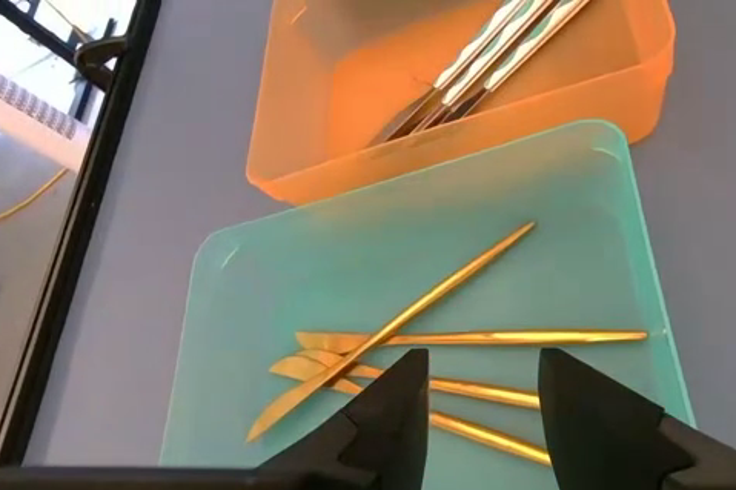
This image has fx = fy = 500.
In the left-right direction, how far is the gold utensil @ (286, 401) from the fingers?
Left by 10.3cm
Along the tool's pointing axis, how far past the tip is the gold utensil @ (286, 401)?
About 16.6cm
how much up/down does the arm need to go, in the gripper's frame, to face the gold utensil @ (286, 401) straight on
Down by 11.9cm
